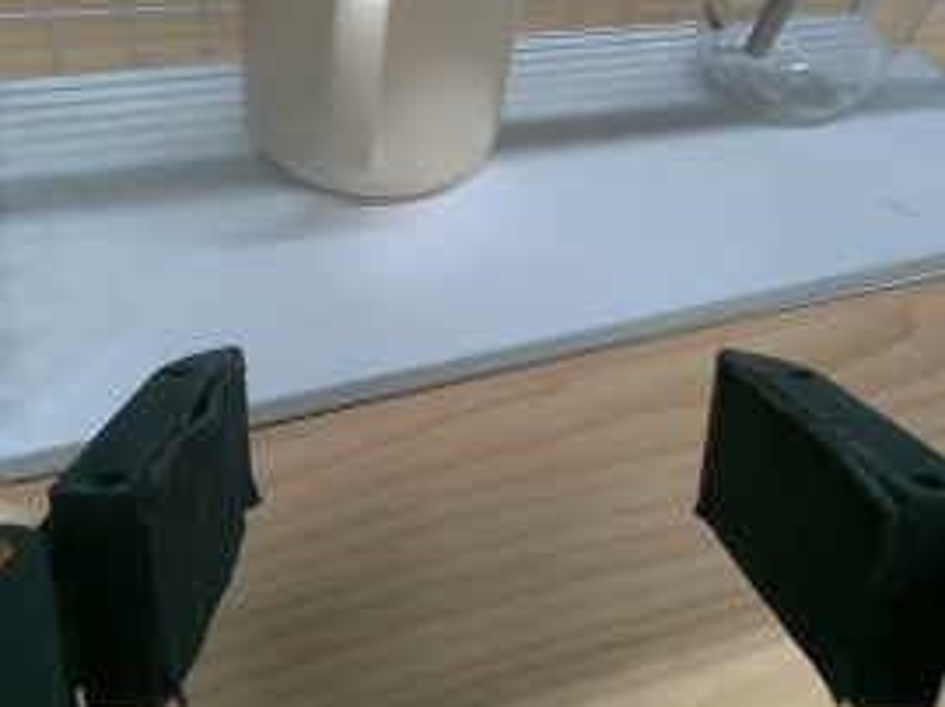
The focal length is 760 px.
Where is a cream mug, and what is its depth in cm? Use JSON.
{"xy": [379, 15], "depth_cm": 16.5}
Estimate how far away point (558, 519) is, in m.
0.20
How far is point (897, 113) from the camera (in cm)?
31.0
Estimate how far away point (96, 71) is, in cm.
28.6
